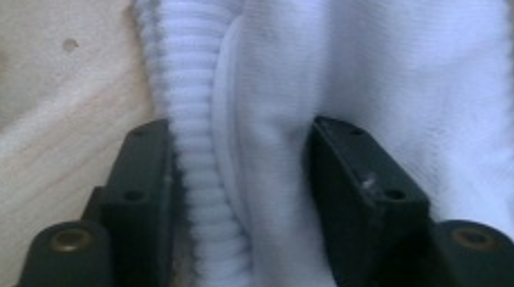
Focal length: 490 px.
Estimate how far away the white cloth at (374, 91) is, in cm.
9.1
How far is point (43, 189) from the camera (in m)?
0.106
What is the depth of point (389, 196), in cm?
7.1
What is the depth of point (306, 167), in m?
0.091
